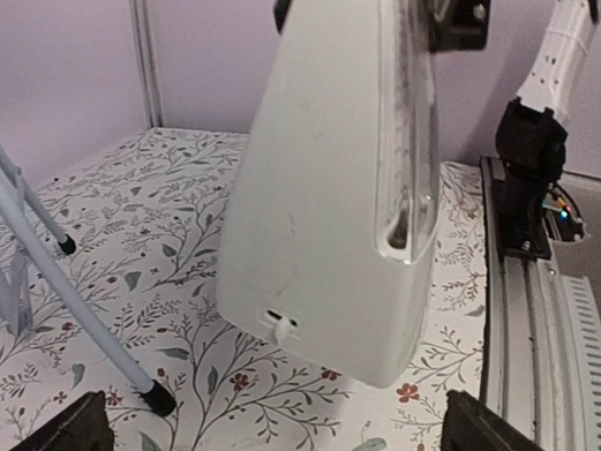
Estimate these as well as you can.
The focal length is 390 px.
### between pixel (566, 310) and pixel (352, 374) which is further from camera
pixel (566, 310)

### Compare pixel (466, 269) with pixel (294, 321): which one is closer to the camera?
pixel (294, 321)

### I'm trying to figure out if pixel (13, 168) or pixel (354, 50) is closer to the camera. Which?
pixel (354, 50)

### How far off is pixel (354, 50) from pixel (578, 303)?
~37.7 cm

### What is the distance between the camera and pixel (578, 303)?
~34.3 cm

